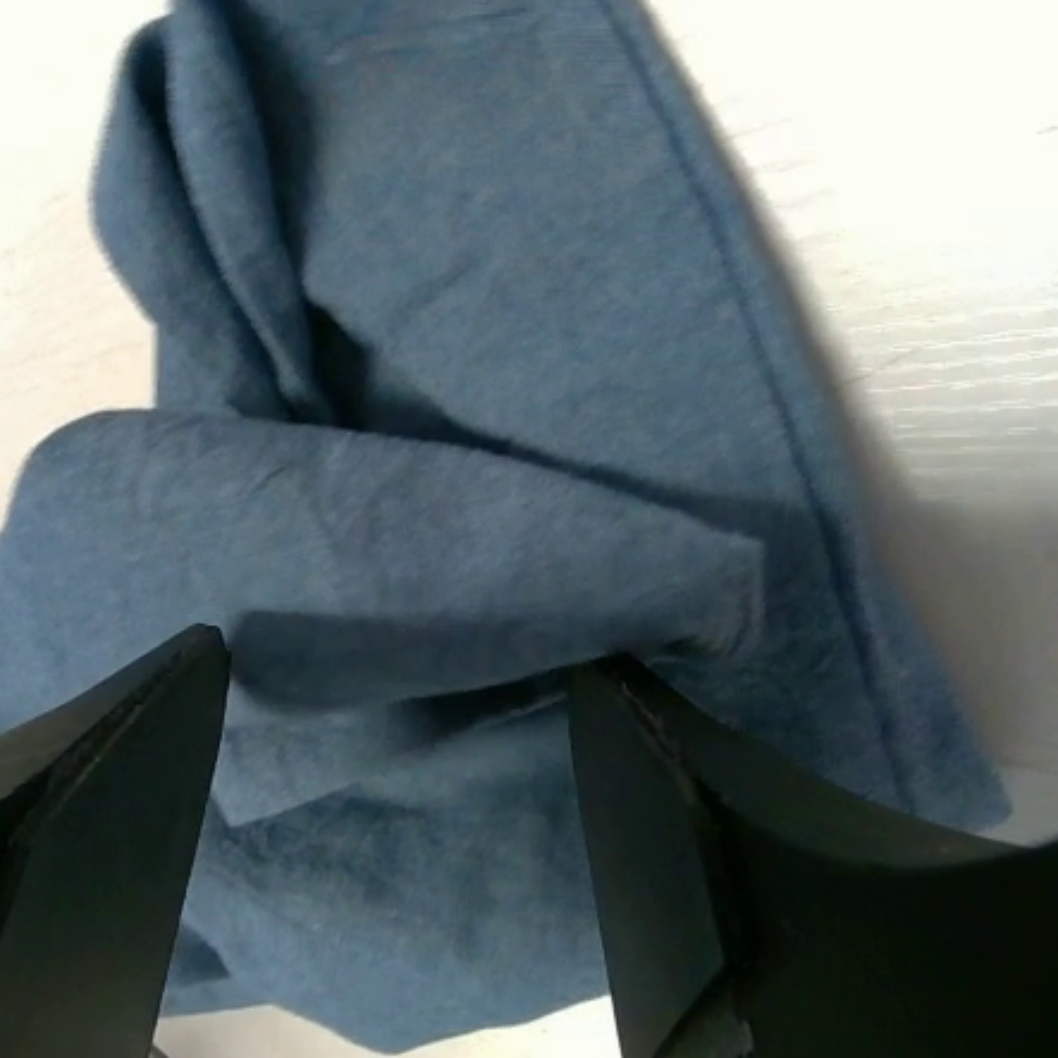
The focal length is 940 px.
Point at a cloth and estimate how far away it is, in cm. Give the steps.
Location: (435, 318)
Edges: (124, 58), (534, 1015)
Size in pixels = √((534 - 124)² + (1015 - 58)²) = 1041 px
True size ≈ 19.1 cm
Distance = focal length × true size / size in pixels = 940 × 19.1 / 1041 = 17.2 cm
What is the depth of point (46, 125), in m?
0.262
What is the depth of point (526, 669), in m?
0.140
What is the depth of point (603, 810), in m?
0.121
